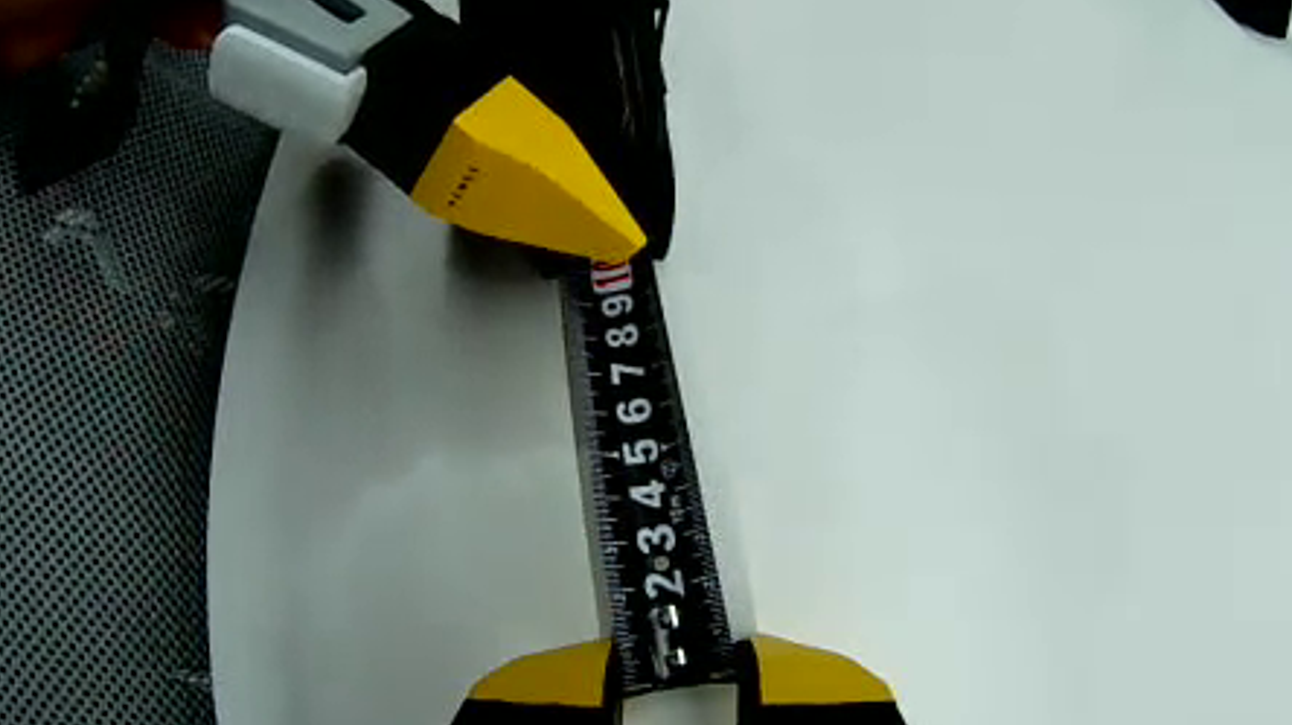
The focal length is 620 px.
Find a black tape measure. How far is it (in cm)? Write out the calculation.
Pixel: (647, 513)
Endpoints: (586, 488), (694, 465)
Span in pixels = √((694 − 586)² + (488 − 465)²) = 110 px
True span ≈ 2.3 cm
Depth = focal length × true span / span in pixels = 620 × 2.3 / 110 = 13.0 cm
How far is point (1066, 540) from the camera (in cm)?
12.9
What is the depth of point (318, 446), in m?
0.152
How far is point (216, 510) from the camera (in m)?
0.144
